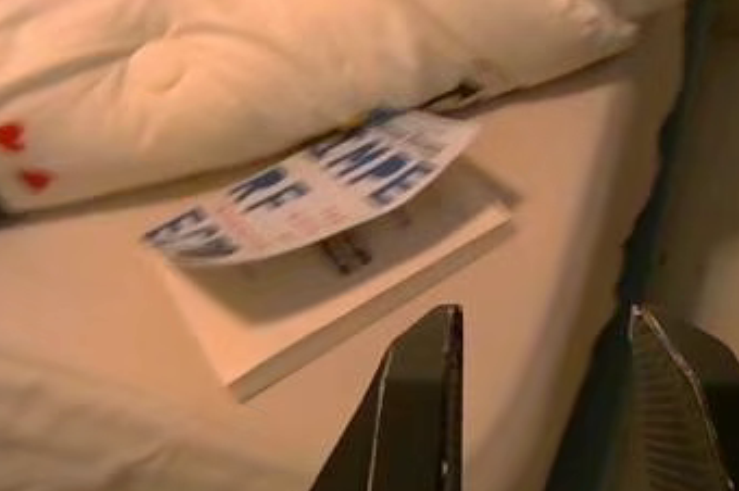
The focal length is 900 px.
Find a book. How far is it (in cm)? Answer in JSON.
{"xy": [261, 318], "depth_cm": 52.9}
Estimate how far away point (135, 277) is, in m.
0.557
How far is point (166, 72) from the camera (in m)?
0.565
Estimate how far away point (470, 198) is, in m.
0.577
